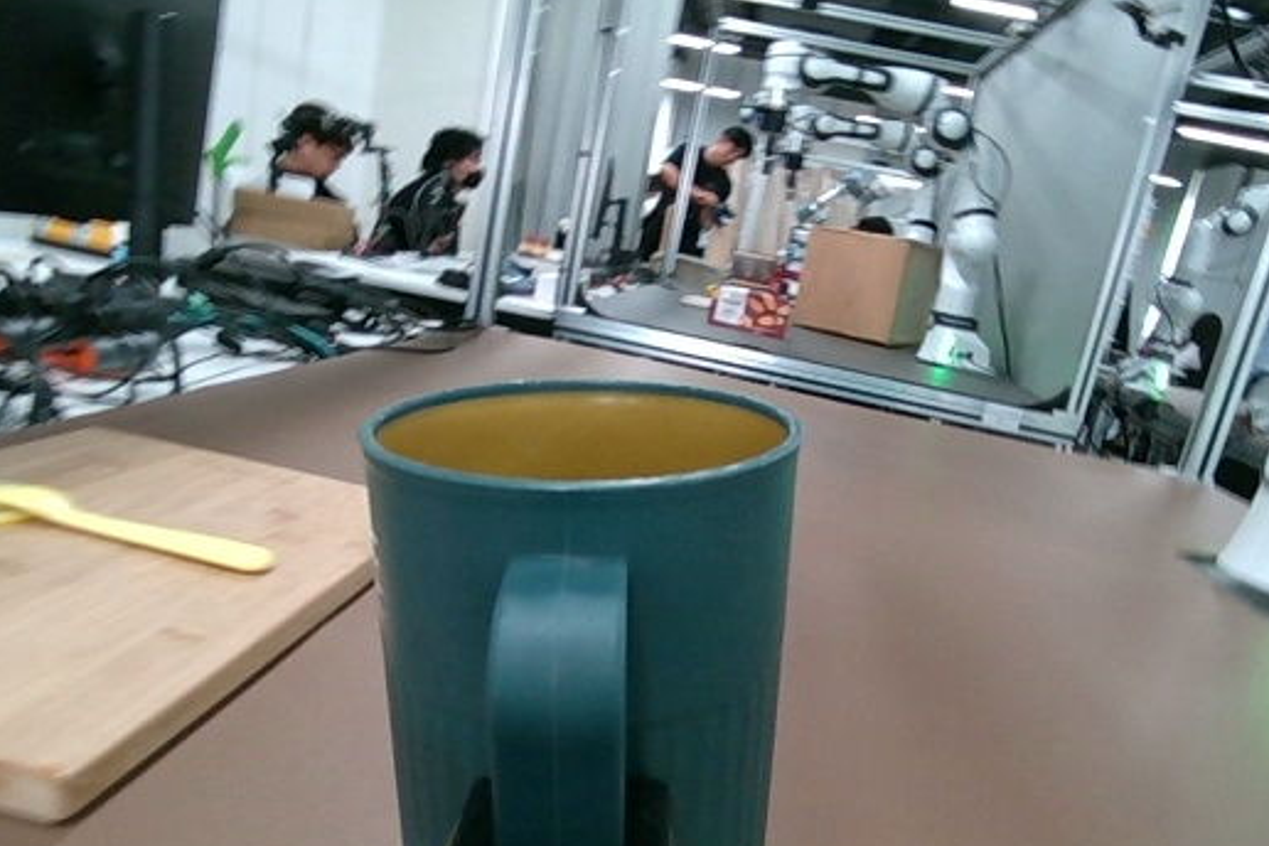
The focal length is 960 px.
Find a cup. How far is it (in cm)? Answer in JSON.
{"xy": [584, 532], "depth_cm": 13.8}
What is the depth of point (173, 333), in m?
0.934
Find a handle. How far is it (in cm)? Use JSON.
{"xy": [557, 638], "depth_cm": 12.3}
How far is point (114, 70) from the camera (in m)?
1.011
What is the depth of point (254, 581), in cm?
43.6
